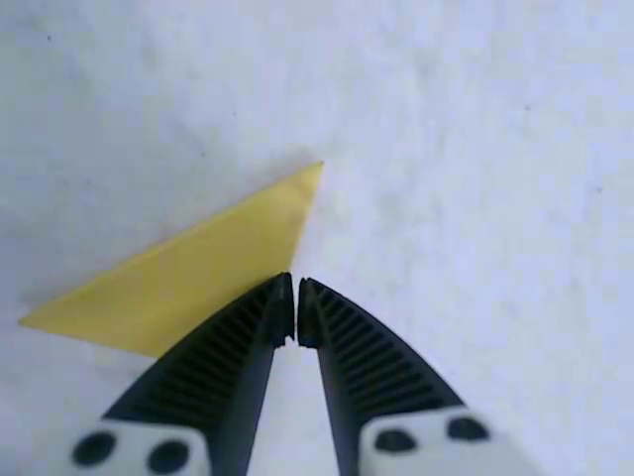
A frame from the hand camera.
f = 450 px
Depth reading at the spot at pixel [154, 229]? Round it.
13 centimetres or so.
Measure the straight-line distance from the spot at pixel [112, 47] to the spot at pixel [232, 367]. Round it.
Around 9 centimetres.
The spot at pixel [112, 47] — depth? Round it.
12 centimetres, roughly.
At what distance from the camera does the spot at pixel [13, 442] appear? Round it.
I'd say 14 centimetres.
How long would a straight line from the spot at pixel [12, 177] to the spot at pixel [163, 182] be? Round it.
Somewhere around 4 centimetres.
